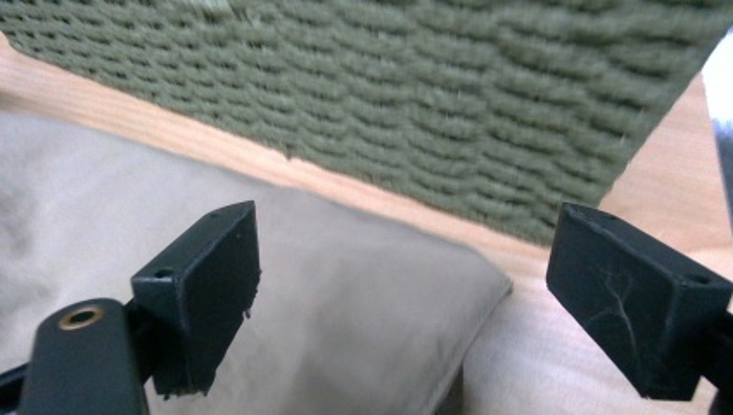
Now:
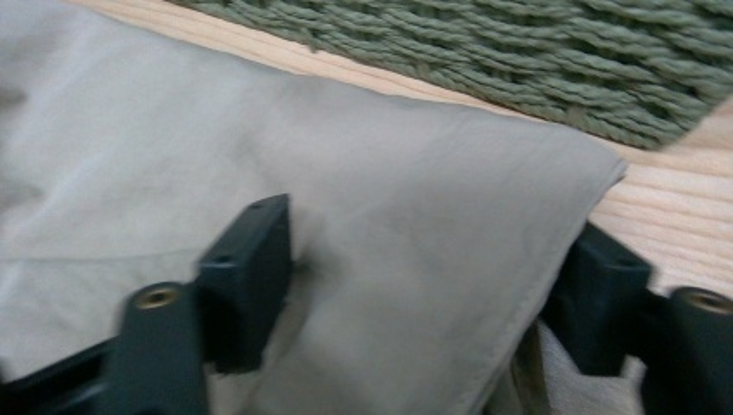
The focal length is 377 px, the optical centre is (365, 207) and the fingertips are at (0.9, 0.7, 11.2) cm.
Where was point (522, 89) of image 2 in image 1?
[452, 200]
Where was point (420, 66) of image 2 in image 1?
[374, 177]
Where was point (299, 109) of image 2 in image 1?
[275, 217]
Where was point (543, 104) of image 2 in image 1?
[468, 212]
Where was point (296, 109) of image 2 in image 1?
[272, 217]
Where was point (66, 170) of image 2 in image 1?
[74, 269]
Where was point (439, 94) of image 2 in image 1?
[389, 199]
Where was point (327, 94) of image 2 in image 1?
[298, 204]
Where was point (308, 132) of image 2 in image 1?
[281, 236]
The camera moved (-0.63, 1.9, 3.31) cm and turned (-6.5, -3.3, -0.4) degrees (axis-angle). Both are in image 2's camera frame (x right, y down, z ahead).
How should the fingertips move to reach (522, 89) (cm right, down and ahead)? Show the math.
Same point in image 1: (452, 200)
Lens distortion: small
Corrected for the turn = (452, 200) rotated by (6.5, 3.3, 0.4) degrees = (476, 157)
Shift in y = 157 − 89 = 68 px
Pixels from centre = 157 − 207 = -50 px
Depth = (focal length × move down − pixels from centre × move ahead) / shift = (377 × 1.9 − (-50) × 3.31) / 68 = (716.3 − (-165.5)) / 68 = 881.8 / 68 = 13.0 cm
Right of the camera = (x − centre x) × depth / focal length = (522 − 365) × 13.0 / 377 = 5.4 cm
Down from the camera = (y − centre y) × depth / focal length = (89 − 207) × 13.0 / 377 = -4.1 cm
Offset = (right, down, depth) − fingertips = (5.4, -4.1, 13.0) − (0.9, 0.7, 11.2) = (4.5, -4.8, 1.8) cm
Would closing now pinch that exact spot? no
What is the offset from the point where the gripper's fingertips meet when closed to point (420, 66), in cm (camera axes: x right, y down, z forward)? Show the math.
Same point in image 1: (374, 177)
Lens distortion: small
Corrected for the turn = (374, 177) rotated by (6.5, 3.3, 0.4) degrees = (396, 133)
Shift in y = 133 − 66 = 67 px
Pixels from centre = 133 − 207 = -74 px
Depth = (focal length × move down − pixels from centre × move ahead) / shift = (377 × 1.9 − (-74) × 3.31) / 67 = (716.3 − (-244.94)) / 67 = 961.24 / 67 = 14.3 cm
Right of the camera = (x − centre x) × depth / focal length = (420 − 365) × 14.3 / 377 = 2.1 cm
Down from the camera = (y − centre y) × depth / focal length = (66 − 207) × 14.3 / 377 = -5.3 cm
Offset = (right, down, depth) − fingertips = (2.1, -5.3, 14.3) − (0.9, 0.7, 11.2) = (1.2, -6.0, 3.1) cm
Would closing now pinch that exact spot? no
